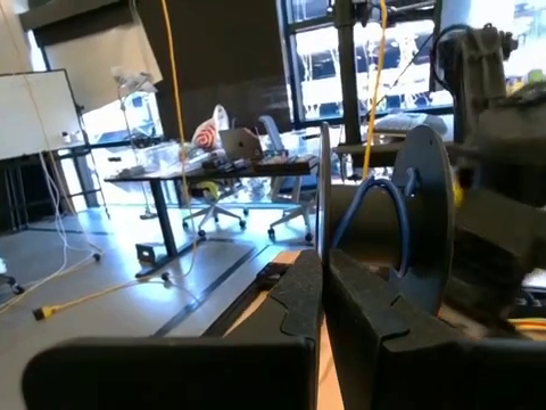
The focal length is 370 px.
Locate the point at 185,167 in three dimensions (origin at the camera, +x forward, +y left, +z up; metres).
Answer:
(2.543, 0.595, 0.253)

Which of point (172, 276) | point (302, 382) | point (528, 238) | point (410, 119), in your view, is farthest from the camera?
point (172, 276)

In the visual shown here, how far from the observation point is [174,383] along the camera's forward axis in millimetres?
36

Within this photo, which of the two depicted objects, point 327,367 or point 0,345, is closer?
point 327,367

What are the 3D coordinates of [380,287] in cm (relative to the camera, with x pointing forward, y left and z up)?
(7.8, -2.3, -1.8)

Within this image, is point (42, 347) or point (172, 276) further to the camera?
point (172, 276)

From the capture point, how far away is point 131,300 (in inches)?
102.83

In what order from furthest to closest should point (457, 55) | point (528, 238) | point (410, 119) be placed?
1. point (410, 119)
2. point (457, 55)
3. point (528, 238)

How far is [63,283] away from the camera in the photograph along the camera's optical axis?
3030 mm

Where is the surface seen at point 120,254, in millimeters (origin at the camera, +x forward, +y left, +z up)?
(3507, 1447, -469)

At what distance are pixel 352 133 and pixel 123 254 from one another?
302.3 centimetres

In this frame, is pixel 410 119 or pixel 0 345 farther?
pixel 0 345

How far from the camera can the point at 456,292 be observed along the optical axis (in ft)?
0.833

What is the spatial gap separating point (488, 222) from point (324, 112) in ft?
11.194

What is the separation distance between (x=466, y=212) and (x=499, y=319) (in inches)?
3.04

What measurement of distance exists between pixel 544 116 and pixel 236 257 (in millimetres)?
2932

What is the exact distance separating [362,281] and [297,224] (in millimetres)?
3562

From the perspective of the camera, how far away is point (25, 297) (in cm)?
283.6

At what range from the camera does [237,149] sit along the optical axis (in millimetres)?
2566

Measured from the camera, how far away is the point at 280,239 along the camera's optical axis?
3.372 meters

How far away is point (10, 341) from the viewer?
2270 millimetres

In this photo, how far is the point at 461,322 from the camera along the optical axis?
25.0 centimetres

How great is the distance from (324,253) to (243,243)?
10.924 feet
